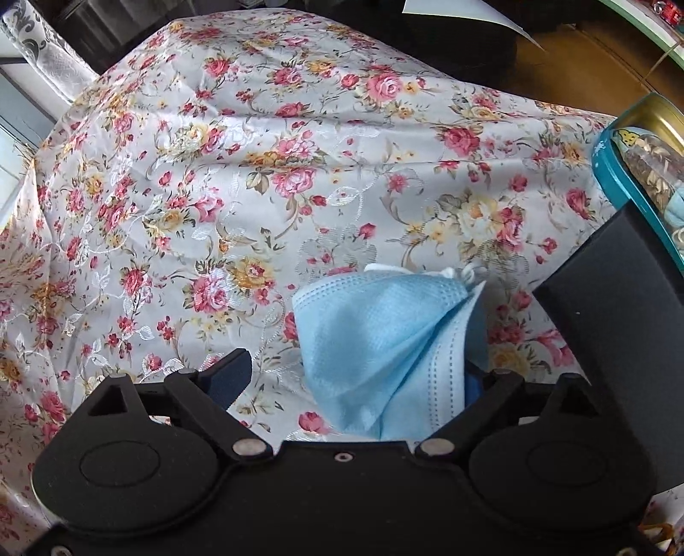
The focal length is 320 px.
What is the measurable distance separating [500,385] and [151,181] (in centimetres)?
26.8

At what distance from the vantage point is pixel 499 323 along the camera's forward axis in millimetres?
145

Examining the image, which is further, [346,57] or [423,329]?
[346,57]

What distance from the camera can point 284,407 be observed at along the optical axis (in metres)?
0.150

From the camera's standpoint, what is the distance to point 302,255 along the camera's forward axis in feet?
0.571

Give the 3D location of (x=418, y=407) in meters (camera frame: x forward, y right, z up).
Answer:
(0.110, 0.028, -0.048)

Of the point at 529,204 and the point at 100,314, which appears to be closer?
the point at 529,204

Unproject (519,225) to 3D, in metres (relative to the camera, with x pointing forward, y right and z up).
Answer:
(0.158, 0.098, 0.030)

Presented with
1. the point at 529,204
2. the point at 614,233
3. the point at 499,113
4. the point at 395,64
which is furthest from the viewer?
the point at 395,64

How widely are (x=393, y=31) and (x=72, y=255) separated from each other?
19.84 inches

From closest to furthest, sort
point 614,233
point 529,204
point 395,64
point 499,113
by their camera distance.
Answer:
point 614,233, point 529,204, point 499,113, point 395,64

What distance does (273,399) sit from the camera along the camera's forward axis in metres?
0.152

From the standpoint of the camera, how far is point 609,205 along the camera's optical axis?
6.30 inches

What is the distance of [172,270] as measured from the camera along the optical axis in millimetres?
188

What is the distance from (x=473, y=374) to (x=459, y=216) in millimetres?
95

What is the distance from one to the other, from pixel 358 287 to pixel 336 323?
0.017 meters

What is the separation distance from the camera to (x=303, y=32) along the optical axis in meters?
0.252

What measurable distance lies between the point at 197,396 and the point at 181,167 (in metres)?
0.195

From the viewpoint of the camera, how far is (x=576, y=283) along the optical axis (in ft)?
0.386

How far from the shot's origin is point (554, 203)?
0.528ft

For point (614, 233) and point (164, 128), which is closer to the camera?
point (614, 233)

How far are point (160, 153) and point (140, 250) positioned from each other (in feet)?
0.303

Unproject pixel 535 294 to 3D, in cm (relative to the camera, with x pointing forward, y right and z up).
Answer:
(13.9, 9.6, -0.8)
